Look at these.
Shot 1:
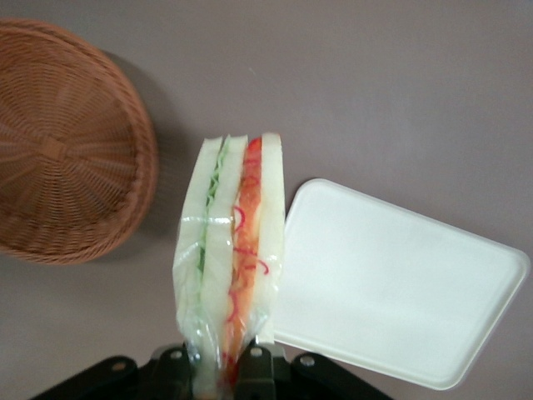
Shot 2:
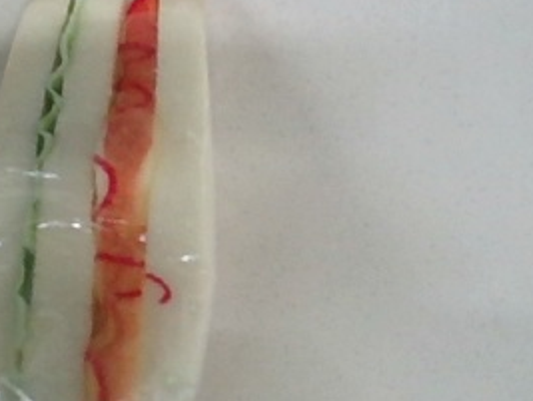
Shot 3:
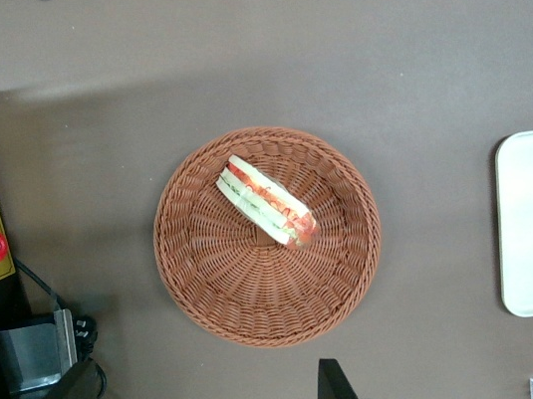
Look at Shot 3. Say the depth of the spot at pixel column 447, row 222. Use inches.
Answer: approximately 21.6 inches
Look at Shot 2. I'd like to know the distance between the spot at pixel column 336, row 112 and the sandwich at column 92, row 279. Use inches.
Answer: approximately 3.8 inches
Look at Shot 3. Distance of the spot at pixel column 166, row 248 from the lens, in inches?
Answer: approximately 19.9 inches
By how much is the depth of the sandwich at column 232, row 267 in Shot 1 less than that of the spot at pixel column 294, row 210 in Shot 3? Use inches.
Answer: 11.5 inches
